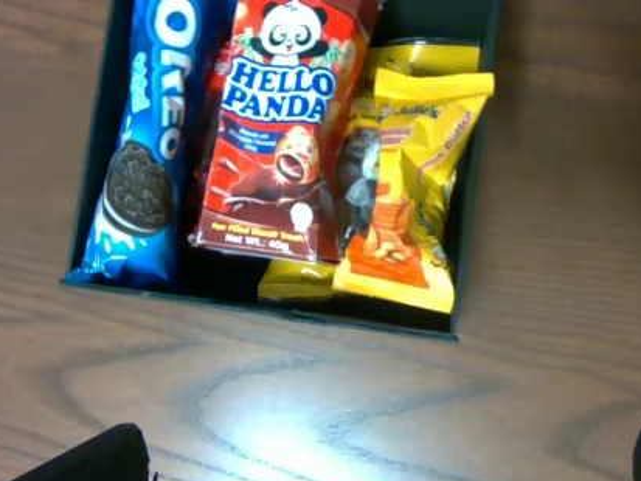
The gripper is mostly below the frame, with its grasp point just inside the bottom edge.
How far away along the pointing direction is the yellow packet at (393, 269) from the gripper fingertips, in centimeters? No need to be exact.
roughly 15 centimeters
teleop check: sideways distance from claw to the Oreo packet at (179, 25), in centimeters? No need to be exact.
left 10 centimeters
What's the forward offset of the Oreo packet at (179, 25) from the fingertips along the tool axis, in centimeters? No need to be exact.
roughly 21 centimeters
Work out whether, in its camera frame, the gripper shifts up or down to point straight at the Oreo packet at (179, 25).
up
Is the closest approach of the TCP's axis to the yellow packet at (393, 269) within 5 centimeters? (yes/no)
yes
